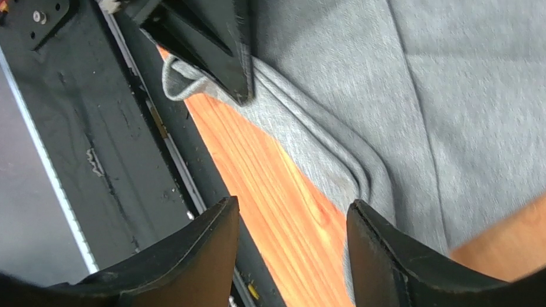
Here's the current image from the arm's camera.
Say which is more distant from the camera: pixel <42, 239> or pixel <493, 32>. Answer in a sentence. Out of pixel <42, 239> and pixel <493, 32>, the one further from the camera is pixel <42, 239>.
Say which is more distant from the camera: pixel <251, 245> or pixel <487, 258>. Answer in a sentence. Out of pixel <251, 245> and pixel <487, 258>, the one further from the camera is pixel <251, 245>.
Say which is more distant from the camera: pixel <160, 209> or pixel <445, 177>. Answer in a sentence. Out of pixel <160, 209> and pixel <445, 177>, the one further from the camera is pixel <160, 209>.
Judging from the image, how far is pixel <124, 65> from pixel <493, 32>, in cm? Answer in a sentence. A string stretched from pixel <124, 65> to pixel <493, 32> would measure 27.5cm.
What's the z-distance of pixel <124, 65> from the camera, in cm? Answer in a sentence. The distance between the lens and pixel <124, 65> is 32.7cm.
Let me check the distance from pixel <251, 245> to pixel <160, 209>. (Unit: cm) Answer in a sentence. The real-world distance between pixel <251, 245> and pixel <160, 209> is approximately 8.0cm.
